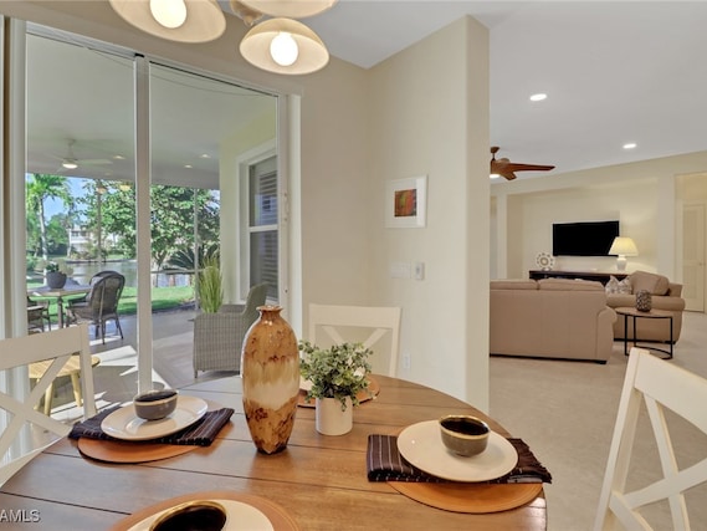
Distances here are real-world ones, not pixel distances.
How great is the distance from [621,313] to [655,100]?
7.30ft

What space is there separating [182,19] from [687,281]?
8.93 metres

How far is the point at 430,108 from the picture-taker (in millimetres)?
2473

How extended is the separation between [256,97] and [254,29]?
1500mm

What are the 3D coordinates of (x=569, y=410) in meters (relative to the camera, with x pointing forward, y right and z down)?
(2.76, 1.60, 1.07)

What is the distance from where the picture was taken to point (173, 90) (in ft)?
7.32

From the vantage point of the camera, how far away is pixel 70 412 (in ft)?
6.66

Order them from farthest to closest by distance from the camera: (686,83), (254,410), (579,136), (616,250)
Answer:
(616,250) > (579,136) > (686,83) > (254,410)

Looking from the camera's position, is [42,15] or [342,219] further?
[342,219]

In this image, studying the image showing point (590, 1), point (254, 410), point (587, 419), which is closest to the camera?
point (254, 410)

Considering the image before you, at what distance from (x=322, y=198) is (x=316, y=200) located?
0.06 metres

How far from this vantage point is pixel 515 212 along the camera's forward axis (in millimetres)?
8379

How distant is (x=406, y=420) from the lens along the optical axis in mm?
1051

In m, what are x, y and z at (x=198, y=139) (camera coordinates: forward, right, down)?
(2.37, -0.99, -0.80)

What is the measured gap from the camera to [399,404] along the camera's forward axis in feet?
3.82

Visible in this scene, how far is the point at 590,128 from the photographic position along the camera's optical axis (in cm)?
459

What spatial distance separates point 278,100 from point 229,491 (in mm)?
2530

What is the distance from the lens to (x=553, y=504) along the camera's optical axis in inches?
69.0

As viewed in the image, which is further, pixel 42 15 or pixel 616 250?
pixel 616 250

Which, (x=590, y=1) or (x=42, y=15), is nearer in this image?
(x=42, y=15)

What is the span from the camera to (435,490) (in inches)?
29.2

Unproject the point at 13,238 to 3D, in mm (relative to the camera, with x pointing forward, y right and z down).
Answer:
(1719, -1580, -127)

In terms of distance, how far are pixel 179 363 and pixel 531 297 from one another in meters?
3.47
